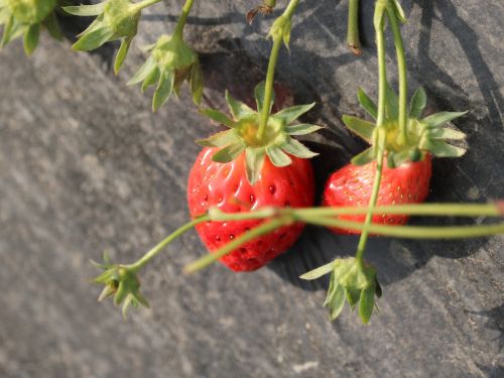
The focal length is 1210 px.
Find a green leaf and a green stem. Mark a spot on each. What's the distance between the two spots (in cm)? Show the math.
Green leaf: at (442, 118), depth ≈ 31.0 cm
Green stem: at (235, 244), depth ≈ 25.1 cm
Difference across the image ≈ 6.0 cm
Depth difference = 31.0 - 25.1 = 5.9 cm
Distance = √(difference across the image² + depth difference²) = √(6.0² + 5.9²) = 8.4 cm
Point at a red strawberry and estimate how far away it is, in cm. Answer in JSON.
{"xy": [247, 199], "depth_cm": 32.6}
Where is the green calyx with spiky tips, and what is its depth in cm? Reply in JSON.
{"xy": [249, 137], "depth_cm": 32.4}
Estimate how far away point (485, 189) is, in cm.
32.2
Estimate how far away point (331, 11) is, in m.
0.328
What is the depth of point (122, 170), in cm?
40.2
